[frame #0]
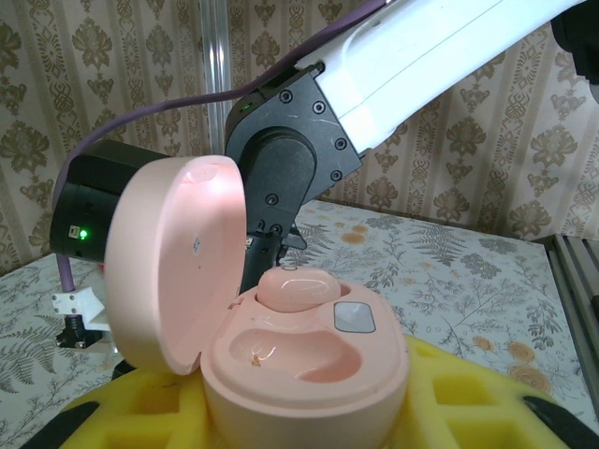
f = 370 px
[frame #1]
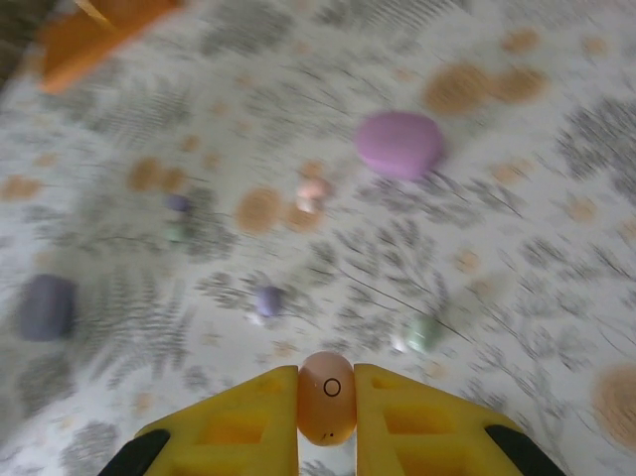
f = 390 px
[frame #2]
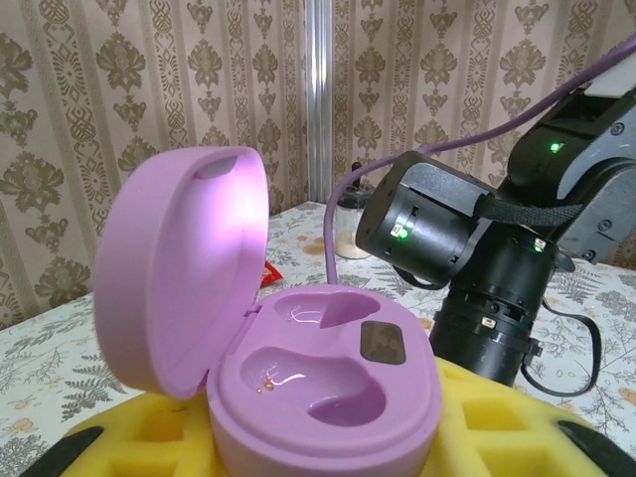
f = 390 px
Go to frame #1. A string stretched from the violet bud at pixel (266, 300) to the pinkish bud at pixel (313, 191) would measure 8.4 cm.
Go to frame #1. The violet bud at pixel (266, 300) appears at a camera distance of 26.5 cm.
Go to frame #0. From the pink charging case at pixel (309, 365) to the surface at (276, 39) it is 79.8 cm.
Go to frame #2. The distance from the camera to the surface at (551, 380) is 37.6 cm.
